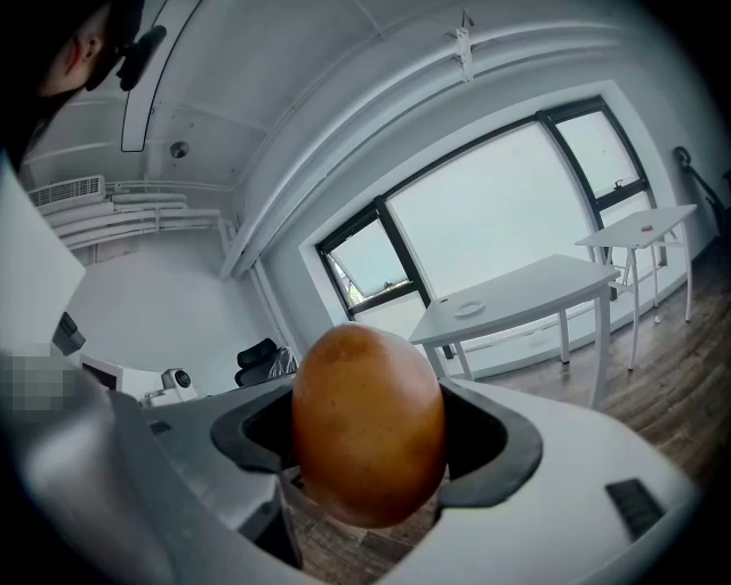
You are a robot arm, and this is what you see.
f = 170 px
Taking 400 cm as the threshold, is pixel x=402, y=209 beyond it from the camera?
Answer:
no
